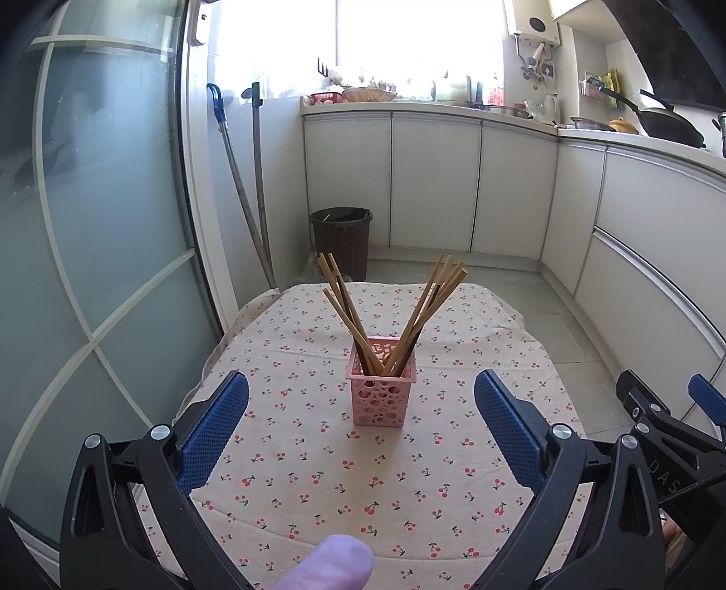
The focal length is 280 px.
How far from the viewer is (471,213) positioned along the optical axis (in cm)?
120.4

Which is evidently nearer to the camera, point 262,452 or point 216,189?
point 262,452

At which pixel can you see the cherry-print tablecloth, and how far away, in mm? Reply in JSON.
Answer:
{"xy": [317, 477], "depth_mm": 282}

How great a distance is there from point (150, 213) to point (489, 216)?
1297 mm

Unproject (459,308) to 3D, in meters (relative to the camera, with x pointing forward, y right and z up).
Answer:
(0.576, 0.207, -0.027)

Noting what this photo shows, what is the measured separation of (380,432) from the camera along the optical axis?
1.116 ft

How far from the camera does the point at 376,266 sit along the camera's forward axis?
53.70 inches

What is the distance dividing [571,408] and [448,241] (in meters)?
1.072

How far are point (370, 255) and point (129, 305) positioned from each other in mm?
1200

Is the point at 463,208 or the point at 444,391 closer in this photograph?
the point at 444,391

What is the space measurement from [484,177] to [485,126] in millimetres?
244

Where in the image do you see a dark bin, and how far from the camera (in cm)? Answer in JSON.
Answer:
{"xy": [341, 240], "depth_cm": 107.4}

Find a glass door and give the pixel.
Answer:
(90, 272)

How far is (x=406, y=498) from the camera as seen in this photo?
256 mm

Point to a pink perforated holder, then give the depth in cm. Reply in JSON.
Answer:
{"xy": [382, 391], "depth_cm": 30.9}

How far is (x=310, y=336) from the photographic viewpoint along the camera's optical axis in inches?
20.23

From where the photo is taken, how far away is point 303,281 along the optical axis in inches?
45.15

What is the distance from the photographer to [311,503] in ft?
0.819

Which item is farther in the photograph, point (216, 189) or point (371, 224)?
point (371, 224)

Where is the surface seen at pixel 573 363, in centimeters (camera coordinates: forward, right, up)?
(74.3, 72.7, -23.1)

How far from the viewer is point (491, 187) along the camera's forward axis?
112.3 cm
